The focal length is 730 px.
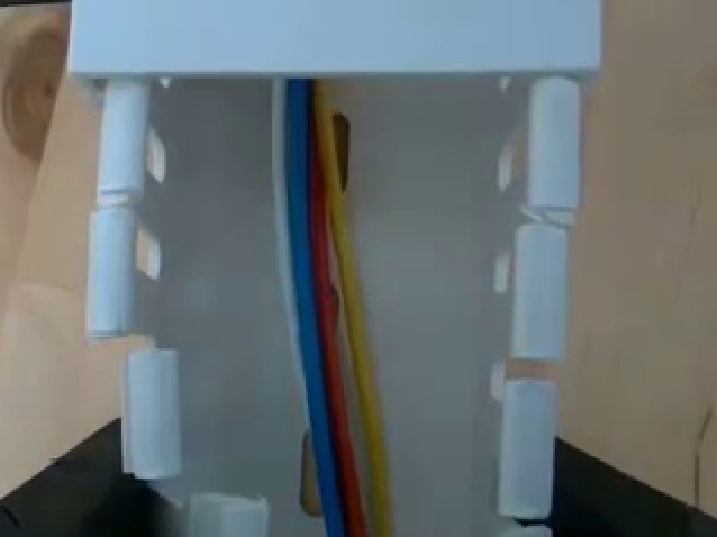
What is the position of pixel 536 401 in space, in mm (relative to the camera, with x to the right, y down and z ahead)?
(19, 14, 80)

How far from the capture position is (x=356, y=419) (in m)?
0.102

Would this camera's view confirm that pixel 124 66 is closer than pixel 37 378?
Yes

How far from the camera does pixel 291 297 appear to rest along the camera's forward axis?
0.332 feet

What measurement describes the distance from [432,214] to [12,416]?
71 mm

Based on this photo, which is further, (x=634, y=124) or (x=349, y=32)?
(x=634, y=124)

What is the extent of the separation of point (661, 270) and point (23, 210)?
0.097m

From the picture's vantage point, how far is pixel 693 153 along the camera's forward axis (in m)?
0.113

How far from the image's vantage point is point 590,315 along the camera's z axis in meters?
0.110

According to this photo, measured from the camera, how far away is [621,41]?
116 mm

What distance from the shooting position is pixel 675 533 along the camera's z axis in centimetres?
7.3

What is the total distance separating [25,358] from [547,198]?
0.262ft

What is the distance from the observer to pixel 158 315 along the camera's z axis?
0.093m

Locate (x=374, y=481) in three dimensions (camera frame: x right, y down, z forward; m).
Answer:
(0.002, 0.030, 0.100)

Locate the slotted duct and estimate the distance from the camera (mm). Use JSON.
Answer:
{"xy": [439, 277], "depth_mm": 105}

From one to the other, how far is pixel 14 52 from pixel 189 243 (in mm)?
50

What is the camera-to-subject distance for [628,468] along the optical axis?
10.7 cm
